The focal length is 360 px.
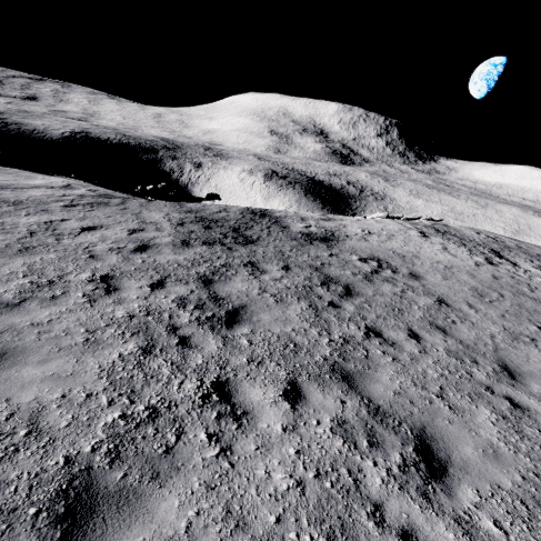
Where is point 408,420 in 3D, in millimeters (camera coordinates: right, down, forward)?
(2023, 2220, 5052)

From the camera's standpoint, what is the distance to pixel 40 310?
5.85 m

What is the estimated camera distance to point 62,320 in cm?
572

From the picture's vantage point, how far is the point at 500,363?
7.47 meters

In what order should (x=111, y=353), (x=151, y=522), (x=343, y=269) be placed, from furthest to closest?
(x=343, y=269) → (x=111, y=353) → (x=151, y=522)

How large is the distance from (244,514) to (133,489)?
1.07m

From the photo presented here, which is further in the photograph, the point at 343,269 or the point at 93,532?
the point at 343,269

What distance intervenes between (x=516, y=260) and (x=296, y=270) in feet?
54.5

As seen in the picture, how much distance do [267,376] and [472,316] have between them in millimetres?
7452

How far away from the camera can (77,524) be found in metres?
2.77

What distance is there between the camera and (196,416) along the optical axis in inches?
169

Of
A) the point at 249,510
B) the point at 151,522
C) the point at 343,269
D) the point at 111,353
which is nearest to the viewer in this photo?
the point at 151,522

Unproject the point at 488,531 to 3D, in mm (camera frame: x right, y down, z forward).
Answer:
(2259, 2717, 3474)

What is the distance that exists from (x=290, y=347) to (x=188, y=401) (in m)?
2.35

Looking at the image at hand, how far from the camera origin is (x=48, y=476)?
3120 mm

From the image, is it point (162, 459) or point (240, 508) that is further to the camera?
point (162, 459)

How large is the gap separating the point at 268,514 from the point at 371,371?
3.47 m

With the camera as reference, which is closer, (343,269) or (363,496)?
(363,496)

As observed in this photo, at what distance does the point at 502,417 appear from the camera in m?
5.60

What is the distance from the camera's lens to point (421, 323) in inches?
343

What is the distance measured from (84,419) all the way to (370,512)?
10.6 ft

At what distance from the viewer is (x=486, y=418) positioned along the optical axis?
549 centimetres

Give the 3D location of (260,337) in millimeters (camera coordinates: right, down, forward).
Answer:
(-183, 1256, 6467)
